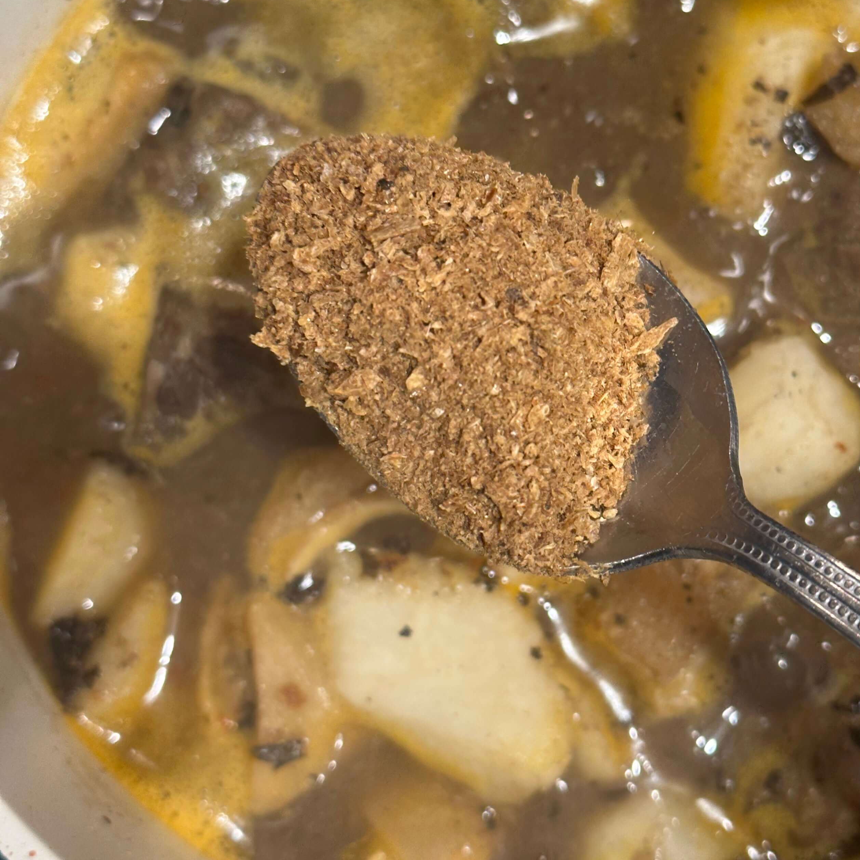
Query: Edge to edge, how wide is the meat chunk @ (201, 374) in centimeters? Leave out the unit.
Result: 2.4
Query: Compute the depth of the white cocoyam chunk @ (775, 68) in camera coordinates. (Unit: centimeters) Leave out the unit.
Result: 25.1
